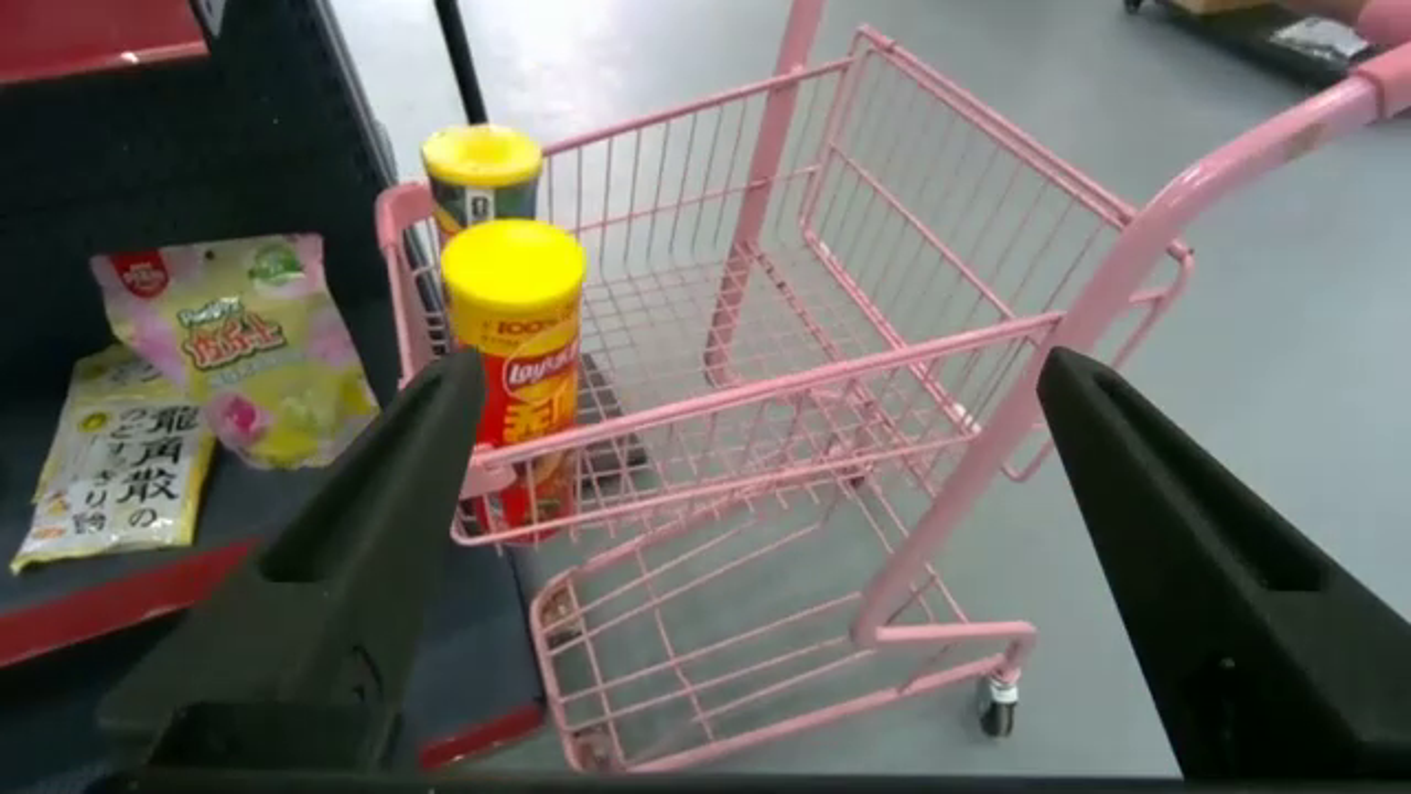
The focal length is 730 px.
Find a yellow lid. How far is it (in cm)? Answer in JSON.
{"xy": [481, 155], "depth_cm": 42.6}
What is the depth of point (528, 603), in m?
1.00
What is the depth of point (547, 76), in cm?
220.6
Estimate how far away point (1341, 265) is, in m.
1.73
